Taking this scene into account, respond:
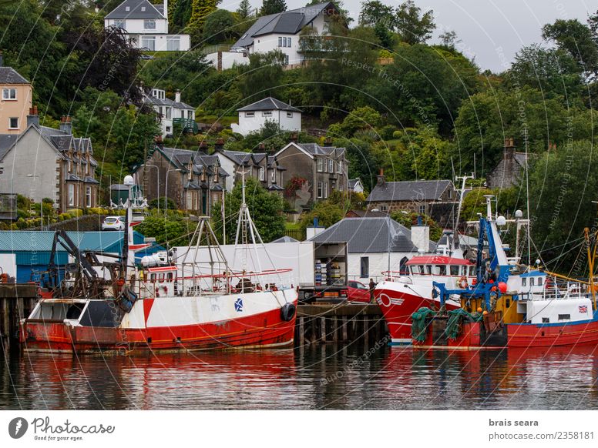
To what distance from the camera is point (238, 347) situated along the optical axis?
6294 cm

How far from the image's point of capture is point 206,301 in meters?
62.0

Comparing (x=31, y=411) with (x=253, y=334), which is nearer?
(x=31, y=411)

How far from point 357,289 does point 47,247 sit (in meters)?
21.4

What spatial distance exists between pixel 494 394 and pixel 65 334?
2541 centimetres

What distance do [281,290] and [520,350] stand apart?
1427cm

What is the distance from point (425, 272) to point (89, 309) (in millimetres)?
21719

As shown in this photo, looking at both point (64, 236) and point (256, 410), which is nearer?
point (256, 410)

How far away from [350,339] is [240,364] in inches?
627

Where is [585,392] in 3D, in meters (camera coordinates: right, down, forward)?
(11.93, 7.05, 46.51)

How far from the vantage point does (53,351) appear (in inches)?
2376

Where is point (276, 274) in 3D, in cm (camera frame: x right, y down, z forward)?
(-149, 332, 7338)

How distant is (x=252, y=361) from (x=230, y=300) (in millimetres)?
5665

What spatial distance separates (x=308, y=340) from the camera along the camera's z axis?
228ft

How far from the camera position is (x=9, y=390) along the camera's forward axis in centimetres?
4606

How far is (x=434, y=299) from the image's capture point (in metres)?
67.9

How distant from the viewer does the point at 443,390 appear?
154 feet

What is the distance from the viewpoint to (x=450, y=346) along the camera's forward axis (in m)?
64.0

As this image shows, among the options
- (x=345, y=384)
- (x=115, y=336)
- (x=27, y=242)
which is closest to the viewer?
(x=345, y=384)

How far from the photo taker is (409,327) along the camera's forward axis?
6705cm

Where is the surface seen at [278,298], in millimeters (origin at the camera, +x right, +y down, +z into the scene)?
(-1168, 4252, 63846)

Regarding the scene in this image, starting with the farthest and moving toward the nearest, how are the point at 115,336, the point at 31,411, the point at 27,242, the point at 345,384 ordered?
the point at 27,242
the point at 115,336
the point at 345,384
the point at 31,411
